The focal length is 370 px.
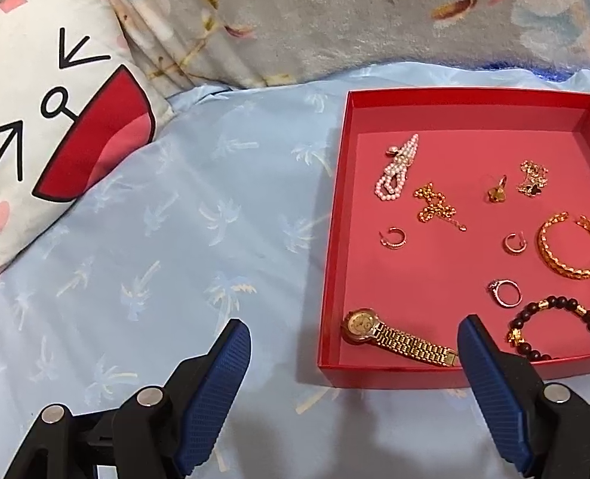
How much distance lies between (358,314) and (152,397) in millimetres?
165

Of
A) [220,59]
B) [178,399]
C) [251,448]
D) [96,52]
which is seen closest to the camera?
[178,399]

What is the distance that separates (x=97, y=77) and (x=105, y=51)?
0.040 metres

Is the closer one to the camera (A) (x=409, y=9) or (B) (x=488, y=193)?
(B) (x=488, y=193)

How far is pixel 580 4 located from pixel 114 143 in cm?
55.8

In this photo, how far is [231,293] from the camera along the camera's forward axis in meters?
0.270

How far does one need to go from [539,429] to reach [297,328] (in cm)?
19.0

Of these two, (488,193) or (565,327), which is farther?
(488,193)

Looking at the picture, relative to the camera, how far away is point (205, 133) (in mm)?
390

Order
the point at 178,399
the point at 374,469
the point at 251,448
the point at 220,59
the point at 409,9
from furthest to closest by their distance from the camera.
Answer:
the point at 220,59, the point at 409,9, the point at 251,448, the point at 374,469, the point at 178,399

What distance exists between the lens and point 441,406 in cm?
18.4

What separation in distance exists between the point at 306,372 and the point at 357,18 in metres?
0.367

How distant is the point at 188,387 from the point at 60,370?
0.836 feet

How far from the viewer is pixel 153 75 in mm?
497

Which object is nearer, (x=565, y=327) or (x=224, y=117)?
(x=565, y=327)

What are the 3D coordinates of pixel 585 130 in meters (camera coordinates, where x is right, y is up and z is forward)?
(0.278, 0.105, 0.262)

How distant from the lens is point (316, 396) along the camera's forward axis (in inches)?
8.14

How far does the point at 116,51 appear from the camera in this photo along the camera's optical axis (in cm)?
38.9

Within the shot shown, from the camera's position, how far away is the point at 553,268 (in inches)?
8.27

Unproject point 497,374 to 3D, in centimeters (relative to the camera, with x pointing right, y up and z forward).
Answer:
(4.8, -3.4, 7.5)

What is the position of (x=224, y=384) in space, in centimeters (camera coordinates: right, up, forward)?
(-2.0, -3.9, 9.4)

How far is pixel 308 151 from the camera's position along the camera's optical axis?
0.346m

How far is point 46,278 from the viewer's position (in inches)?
12.94
